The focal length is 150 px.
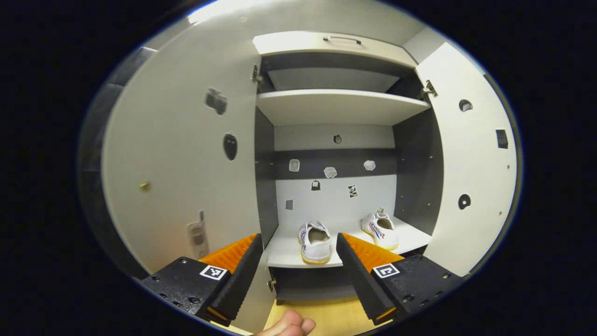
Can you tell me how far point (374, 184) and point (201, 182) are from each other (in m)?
0.568

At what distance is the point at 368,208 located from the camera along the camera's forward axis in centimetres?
53.1

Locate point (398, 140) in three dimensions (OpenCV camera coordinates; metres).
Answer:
(0.393, -0.128, 0.477)

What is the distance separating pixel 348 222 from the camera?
53.9 centimetres

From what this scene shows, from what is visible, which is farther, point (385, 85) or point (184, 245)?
point (385, 85)

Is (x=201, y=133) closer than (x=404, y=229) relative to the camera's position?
Yes

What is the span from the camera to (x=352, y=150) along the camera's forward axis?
0.531m

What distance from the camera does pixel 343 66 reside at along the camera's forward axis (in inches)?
14.20

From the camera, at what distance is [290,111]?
40.1cm

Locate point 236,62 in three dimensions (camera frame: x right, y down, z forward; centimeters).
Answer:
(-10.4, -20.4, 17.1)

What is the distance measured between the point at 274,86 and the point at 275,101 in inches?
8.41

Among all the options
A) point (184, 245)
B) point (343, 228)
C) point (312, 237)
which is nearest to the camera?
point (184, 245)

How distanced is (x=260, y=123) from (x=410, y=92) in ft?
1.650

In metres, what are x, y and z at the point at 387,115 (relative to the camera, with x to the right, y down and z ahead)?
(0.299, -0.203, 0.402)

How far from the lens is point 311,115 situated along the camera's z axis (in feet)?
1.439

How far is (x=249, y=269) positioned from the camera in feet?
0.297

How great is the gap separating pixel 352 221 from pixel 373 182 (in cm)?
19.6

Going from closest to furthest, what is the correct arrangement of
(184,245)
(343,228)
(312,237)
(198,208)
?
(184,245), (198,208), (312,237), (343,228)

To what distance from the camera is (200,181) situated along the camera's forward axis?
0.127 meters

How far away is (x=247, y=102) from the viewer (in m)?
0.241

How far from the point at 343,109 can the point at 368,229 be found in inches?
16.55

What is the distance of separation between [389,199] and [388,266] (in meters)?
0.561
